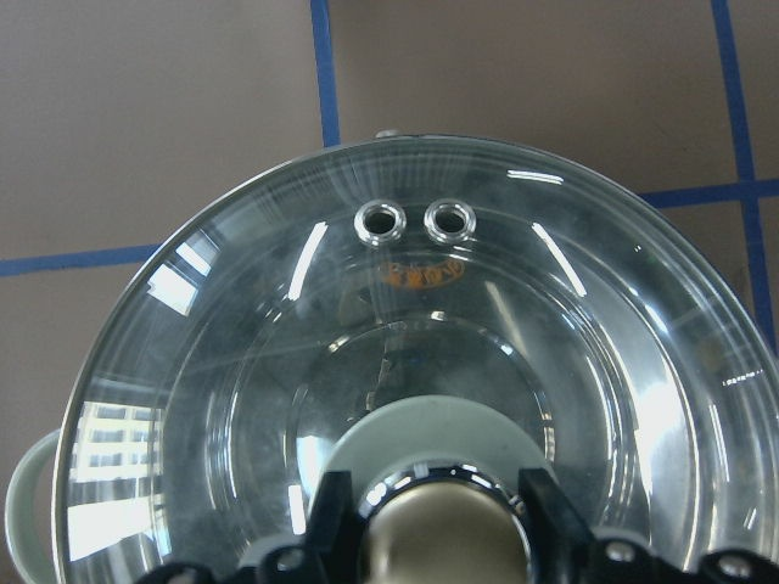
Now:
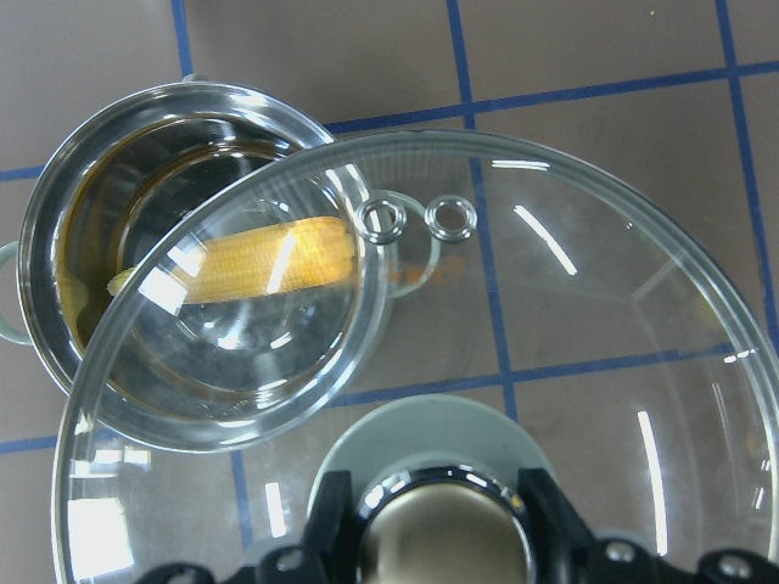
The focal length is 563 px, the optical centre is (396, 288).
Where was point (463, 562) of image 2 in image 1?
moved
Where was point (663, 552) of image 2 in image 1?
out of view
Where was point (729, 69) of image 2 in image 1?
out of view
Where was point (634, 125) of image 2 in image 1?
out of view
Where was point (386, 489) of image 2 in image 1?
moved
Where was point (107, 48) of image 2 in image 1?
[215, 93]
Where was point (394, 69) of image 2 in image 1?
[640, 130]
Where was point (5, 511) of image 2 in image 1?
out of view
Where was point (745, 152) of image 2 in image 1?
out of view
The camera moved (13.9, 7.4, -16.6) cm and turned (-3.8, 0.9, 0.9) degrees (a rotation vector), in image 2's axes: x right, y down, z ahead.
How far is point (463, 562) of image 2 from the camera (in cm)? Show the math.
Same point in image 1: it moved, so can't triangulate
Estimated depth ~ 12.3 cm
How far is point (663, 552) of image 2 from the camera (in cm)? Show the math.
Same point in image 1: out of view, so can't triangulate
Estimated depth ~ 25.1 cm
